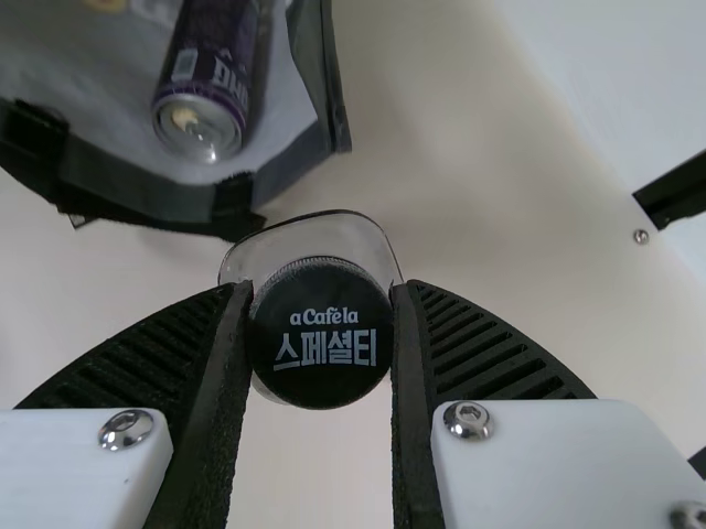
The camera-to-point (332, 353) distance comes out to 0.106 m.
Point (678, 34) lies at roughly 0.293 m from the camera.
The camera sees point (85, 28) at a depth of 0.295 m.
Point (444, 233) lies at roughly 0.361 m from the camera.
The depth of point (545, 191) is 0.380 m.
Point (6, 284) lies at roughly 0.321 m from the camera.
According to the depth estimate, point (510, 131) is 0.392 m from the camera.
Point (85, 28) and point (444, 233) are 0.301 m apart.
